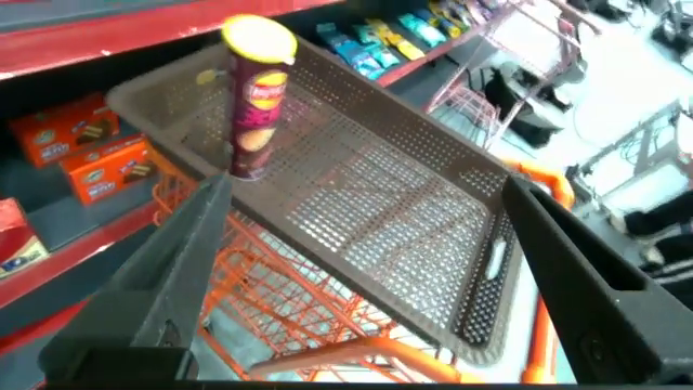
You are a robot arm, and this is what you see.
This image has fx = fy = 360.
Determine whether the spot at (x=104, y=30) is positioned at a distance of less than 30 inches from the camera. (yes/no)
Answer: Yes.
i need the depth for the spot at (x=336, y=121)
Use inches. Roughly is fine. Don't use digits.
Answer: Twenty-four inches.
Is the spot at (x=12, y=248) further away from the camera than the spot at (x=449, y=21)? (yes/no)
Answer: No.
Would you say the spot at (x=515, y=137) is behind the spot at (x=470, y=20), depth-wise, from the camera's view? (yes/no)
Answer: Yes.
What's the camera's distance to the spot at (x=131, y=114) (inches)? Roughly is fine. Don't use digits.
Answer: Sixteen inches.
